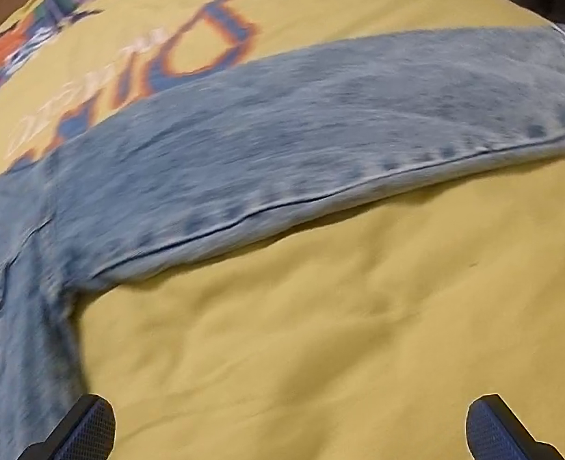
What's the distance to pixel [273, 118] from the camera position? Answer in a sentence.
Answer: In this image, the depth of pixel [273, 118] is roughly 10.2 inches.
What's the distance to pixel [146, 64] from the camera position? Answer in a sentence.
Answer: In this image, the depth of pixel [146, 64] is roughly 17.0 inches.
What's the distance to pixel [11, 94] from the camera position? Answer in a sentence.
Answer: In this image, the depth of pixel [11, 94] is roughly 27.8 inches.
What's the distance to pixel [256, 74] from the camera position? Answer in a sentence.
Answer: In this image, the depth of pixel [256, 74] is roughly 11.9 inches.
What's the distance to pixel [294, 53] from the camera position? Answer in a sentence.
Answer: In this image, the depth of pixel [294, 53] is roughly 11.7 inches.
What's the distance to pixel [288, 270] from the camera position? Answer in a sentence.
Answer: In this image, the depth of pixel [288, 270] is roughly 7.7 inches.
